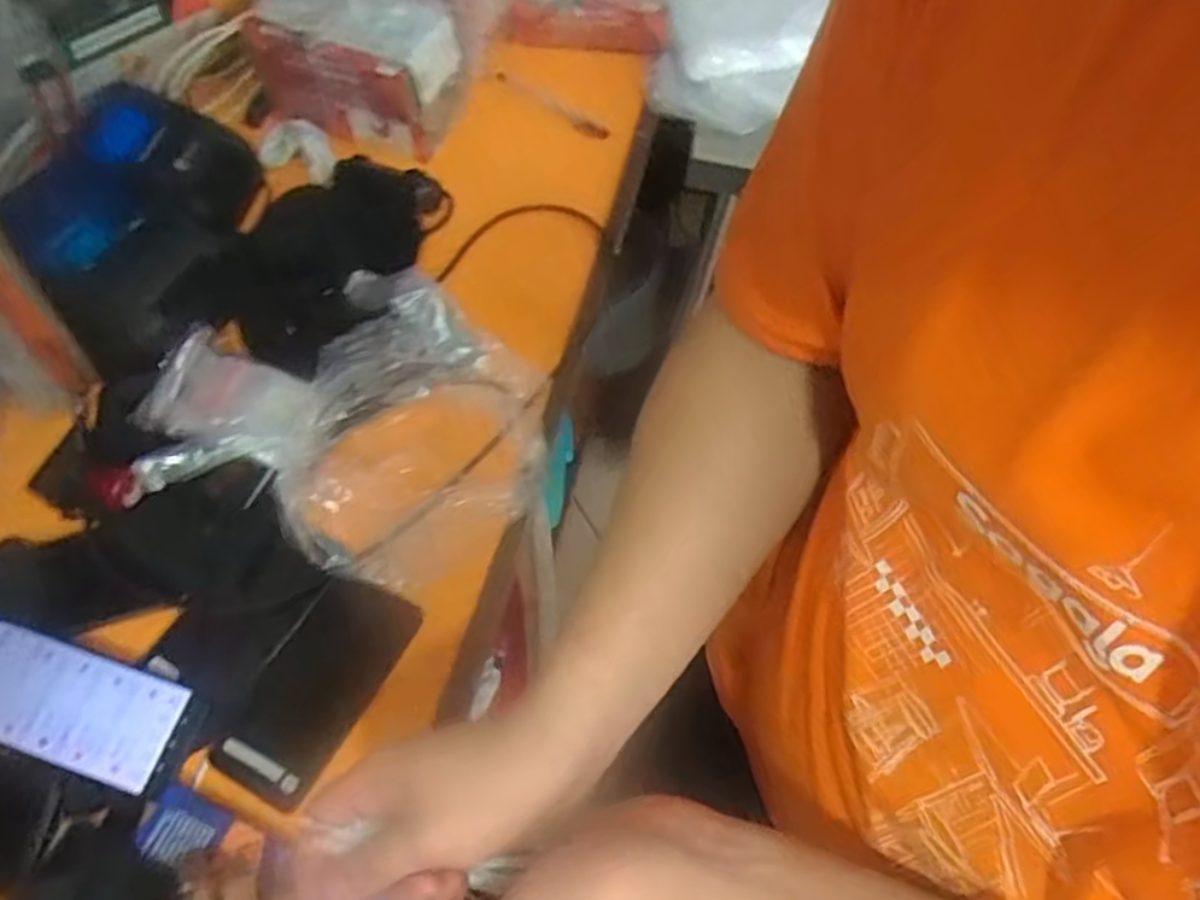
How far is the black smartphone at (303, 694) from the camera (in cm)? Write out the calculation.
Edges: (387, 590), (245, 789)
True size across the line of sight ≈ 17.8 cm
Size in the image = √((387 − 245)² + (789 − 590)²) = 244 px
Focal length ≈ 840 px
Distance from the camera = focal length × true size ÷ size in the image = 840 × 17.8 ÷ 244 = 61.3 cm
